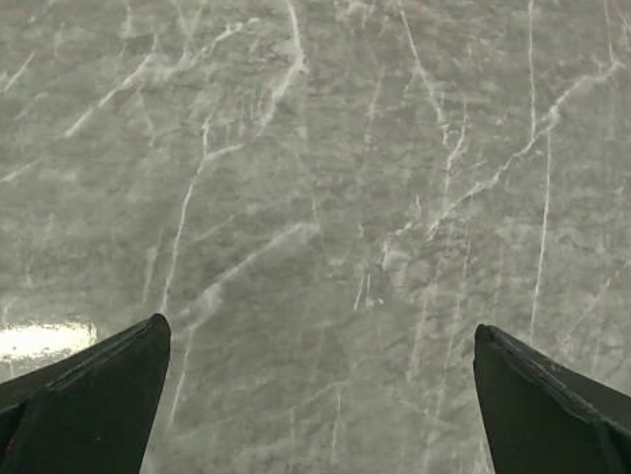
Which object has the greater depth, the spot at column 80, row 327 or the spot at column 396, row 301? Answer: the spot at column 396, row 301
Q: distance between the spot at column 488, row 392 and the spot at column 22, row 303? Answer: 10.3 inches
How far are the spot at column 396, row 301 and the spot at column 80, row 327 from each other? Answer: 8.2 inches
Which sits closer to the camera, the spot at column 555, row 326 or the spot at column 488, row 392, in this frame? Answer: the spot at column 488, row 392
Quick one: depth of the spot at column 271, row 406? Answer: 12.9 inches
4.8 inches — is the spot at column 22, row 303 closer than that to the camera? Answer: no
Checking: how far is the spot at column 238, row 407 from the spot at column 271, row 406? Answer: 0.8 inches
